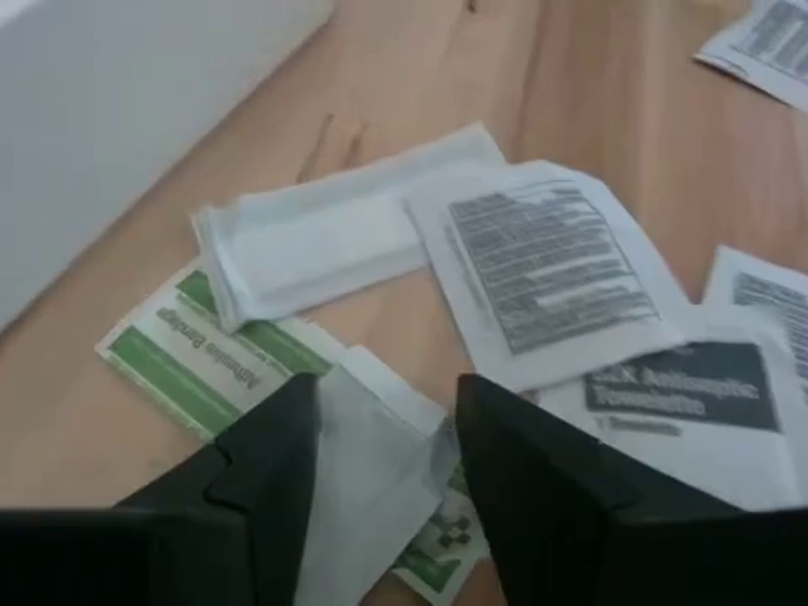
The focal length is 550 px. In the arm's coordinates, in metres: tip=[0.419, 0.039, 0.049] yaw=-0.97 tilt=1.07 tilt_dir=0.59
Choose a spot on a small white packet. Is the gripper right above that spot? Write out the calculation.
Small white packet: pixel (371, 463)
Where the gripper would land: (390, 403)
Gap right in the picture ≈ -0.005 m
Gap up in the picture ≈ -0.012 m
Picture right, in the arm's axes = (cos(yaw), sin(yaw)) = (cos(-0.97), sin(-0.97)) = (0.565, -0.825)
Picture up, in the arm's axes = (-sin(yaw), cos(yaw)) = (0.825, 0.565)
Move = gap right × picture right + gap up × picture up = -0.005 × (0.565, -0.825) + (-0.012) × (0.825, 0.565) = (-0.013, -0.003) m
Target = tip + move = (0.419, 0.039) + (-0.013, -0.003) = (0.406, 0.036) m
Distance to move = √((-0.013)² + (-0.003)²) = 0.013 m
Lined up (within 0.02 m)? 0.013 < 0.02, so yes
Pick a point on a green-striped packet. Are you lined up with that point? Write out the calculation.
Green-striped packet: pixel (194, 354)
Where the gripper would land: (390, 403)
Gap right in the picture ≈ -0.041 m
Gap up in the picture ≈ 0.010 m
Picture right, in the arm's axes = (cos(yaw), sin(yaw)) = (cos(-0.97), sin(-0.97)) = (0.565, -0.825)
Picture up, in the arm's axes = (-sin(yaw), cos(yaw)) = (0.825, 0.565)
Move = gap right × picture right + gap up × picture up = -0.041 × (0.565, -0.825) + 0.010 × (0.825, 0.565) = (-0.015, 0.039) m
Target = tip + move = (0.419, 0.039) + (-0.015, 0.039) = (0.404, 0.078) m
Distance to move = √((-0.015)² + 0.039²) = 0.042 m
Lined up (within 0.02 m)? 0.042 ≥ 0.02, so no
